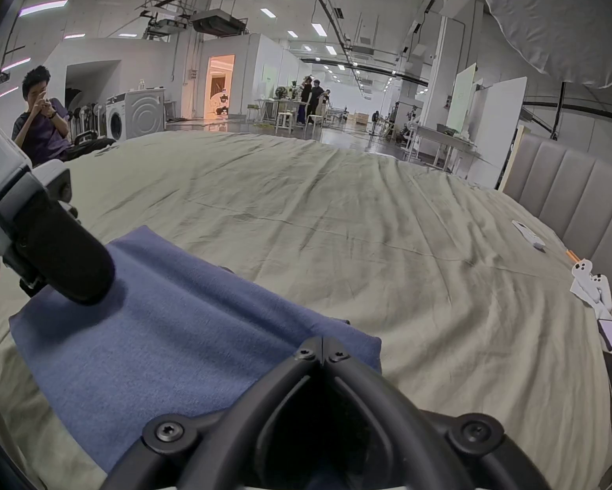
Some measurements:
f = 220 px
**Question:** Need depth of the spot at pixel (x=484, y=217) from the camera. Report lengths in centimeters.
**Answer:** 43.8

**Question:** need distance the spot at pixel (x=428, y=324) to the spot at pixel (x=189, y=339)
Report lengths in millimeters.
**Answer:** 190

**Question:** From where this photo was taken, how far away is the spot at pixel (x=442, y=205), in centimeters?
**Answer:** 44.8

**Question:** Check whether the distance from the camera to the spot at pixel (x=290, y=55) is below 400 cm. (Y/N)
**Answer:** N

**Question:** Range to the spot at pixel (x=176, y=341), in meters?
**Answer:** 0.119

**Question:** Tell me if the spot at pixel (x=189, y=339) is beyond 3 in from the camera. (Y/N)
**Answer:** Y

